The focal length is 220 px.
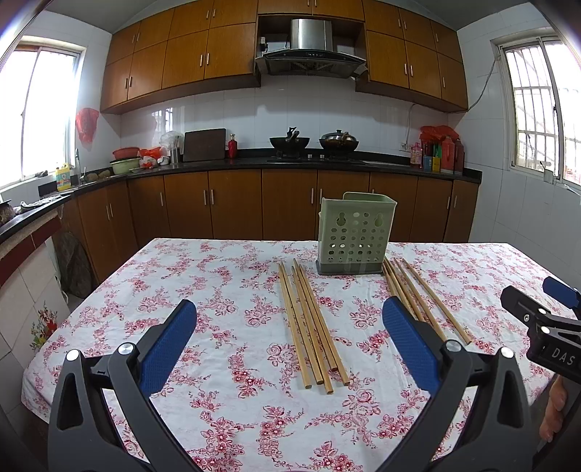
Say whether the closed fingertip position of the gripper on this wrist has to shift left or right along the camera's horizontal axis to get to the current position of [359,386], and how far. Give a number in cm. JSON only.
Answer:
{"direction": "right", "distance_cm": 7.4}

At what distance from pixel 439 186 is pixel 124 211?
254.6 centimetres

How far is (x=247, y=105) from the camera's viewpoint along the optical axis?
1.779 meters

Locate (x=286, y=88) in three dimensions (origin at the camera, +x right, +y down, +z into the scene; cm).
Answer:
(-3.0, -134.2, 172.7)

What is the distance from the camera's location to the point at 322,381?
0.196 metres

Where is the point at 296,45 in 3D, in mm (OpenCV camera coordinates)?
(53, -1541, 1321)

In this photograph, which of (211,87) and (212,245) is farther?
(211,87)

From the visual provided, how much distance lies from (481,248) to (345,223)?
21.61 inches

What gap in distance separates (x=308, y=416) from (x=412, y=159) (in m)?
2.295

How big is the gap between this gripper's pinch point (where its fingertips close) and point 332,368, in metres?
0.145

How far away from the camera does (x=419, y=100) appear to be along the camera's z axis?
5.297 feet

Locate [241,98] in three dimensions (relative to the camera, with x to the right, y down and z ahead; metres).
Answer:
(-0.445, -1.269, 1.751)

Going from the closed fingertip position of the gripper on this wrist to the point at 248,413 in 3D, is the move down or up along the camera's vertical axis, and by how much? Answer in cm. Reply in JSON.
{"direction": "down", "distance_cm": 13.4}

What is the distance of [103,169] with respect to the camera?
160.6 cm

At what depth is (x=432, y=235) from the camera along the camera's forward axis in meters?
1.641

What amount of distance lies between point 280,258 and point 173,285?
220 millimetres

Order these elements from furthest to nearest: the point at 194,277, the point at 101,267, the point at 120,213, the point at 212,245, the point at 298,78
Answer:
the point at 298,78 > the point at 120,213 > the point at 101,267 > the point at 212,245 > the point at 194,277

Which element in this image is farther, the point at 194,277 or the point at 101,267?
the point at 101,267

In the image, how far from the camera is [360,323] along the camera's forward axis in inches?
11.19

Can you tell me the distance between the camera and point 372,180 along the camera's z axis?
58.52 inches

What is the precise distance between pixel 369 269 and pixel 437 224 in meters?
1.631

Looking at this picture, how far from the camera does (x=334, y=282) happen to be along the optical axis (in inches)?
15.06

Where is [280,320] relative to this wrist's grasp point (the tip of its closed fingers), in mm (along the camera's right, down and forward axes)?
(-12, 81, 163)

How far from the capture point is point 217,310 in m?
0.304

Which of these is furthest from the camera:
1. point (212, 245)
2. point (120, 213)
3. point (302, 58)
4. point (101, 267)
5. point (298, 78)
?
point (298, 78)

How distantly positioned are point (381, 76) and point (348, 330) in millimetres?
1911

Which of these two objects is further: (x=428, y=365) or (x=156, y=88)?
(x=156, y=88)
